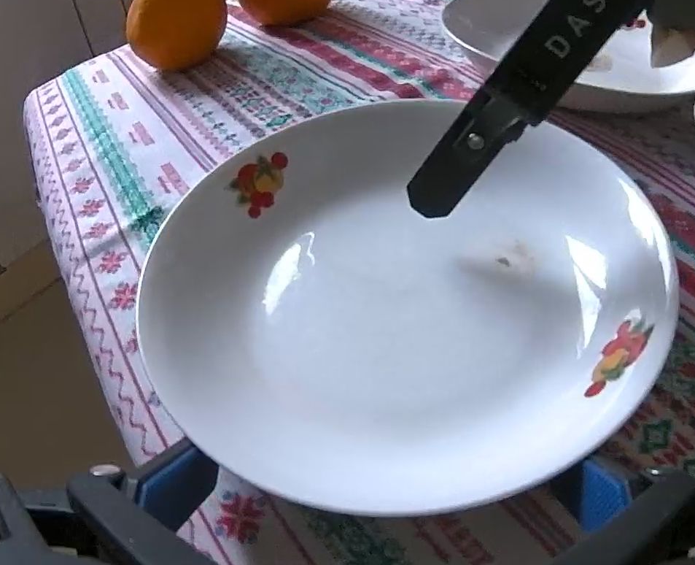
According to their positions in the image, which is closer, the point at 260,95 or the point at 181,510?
the point at 181,510

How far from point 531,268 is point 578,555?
0.135m

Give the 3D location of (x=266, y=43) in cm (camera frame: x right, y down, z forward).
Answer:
(-6.4, -18.4, 38.8)

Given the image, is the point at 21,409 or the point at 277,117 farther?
the point at 21,409

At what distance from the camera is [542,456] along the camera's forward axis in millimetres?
123

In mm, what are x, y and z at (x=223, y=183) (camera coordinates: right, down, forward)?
(-50, -40, 212)

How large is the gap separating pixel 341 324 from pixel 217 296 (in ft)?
0.150

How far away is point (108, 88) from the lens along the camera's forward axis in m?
0.380

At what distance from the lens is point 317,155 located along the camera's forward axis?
0.226 metres

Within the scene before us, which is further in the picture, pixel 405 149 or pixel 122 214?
pixel 122 214

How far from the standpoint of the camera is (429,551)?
13.6 centimetres

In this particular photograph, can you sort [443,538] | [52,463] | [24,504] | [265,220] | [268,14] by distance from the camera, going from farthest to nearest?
1. [52,463]
2. [268,14]
3. [265,220]
4. [443,538]
5. [24,504]

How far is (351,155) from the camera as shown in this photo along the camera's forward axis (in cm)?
22.7

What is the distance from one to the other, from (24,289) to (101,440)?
1.418 feet

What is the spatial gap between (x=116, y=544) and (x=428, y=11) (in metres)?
0.430

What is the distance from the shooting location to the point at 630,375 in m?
0.130

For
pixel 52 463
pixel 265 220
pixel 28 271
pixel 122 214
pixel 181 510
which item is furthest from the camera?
pixel 28 271

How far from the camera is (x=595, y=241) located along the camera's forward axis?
0.179 metres

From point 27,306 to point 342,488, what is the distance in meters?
1.176

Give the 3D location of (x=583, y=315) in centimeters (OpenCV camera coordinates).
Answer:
(7.8, 1.1, 16.8)

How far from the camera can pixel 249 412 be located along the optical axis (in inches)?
6.04

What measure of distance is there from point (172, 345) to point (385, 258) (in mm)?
85

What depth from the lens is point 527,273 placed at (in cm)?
18.7
